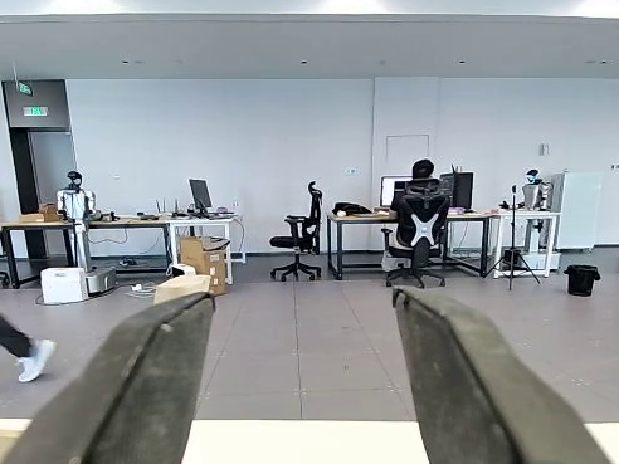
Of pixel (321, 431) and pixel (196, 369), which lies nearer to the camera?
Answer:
Pixel (196, 369) is nearer.
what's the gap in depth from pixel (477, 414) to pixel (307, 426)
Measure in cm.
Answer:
Approximately 36 cm.
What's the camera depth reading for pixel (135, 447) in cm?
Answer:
Looks like 6 cm.
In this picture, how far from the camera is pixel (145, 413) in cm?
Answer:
The camera is 6 cm from pixel (145, 413).
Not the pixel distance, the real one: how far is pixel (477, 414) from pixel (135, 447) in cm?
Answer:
~5 cm
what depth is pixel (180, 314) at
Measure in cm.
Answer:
8 cm or so.
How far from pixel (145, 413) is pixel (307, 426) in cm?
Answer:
That's roughly 40 cm.
